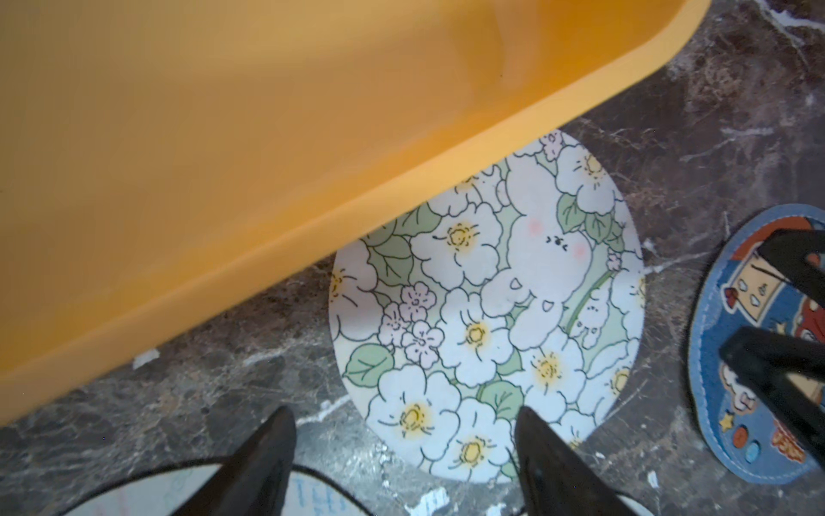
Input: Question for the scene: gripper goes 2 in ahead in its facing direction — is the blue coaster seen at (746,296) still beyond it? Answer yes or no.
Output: yes
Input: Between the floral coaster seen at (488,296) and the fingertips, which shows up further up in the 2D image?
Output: the floral coaster seen at (488,296)
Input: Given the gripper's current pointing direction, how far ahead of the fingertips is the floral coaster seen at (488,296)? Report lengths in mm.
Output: 64
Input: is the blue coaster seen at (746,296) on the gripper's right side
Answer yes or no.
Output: yes
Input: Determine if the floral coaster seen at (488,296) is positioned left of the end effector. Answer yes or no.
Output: no
